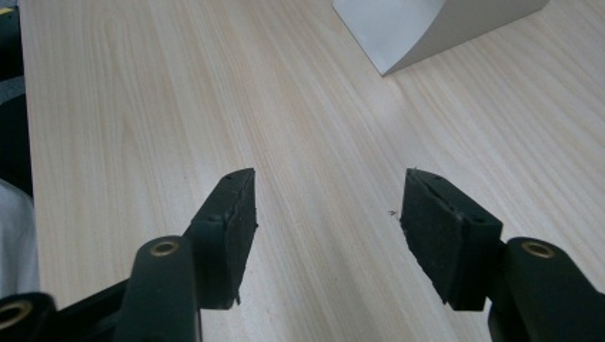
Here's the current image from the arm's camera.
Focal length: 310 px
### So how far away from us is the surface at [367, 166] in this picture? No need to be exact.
20 centimeters, roughly.

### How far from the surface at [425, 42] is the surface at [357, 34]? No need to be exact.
That's roughly 5 centimeters.

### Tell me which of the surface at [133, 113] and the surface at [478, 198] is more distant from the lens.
The farther one is the surface at [133, 113].

